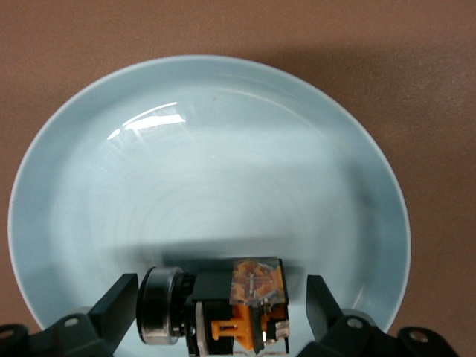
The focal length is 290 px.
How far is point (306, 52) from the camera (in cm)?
12.4
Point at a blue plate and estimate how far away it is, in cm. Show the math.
Position in the image: (223, 112)
Edge pixels: (15, 178), (408, 222)
Size in pixels = sqrt((408 - 15)^2 + (222 - 178)^2) = 395 px
Actual size ≈ 17.0 cm
Distance from the camera = focal length * actual size / size in pixels = 290 * 17.0 / 395 = 12.5 cm
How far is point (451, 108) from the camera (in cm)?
12.7
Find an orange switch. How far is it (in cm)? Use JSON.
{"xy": [238, 309], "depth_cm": 12.1}
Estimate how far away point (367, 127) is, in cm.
13.1
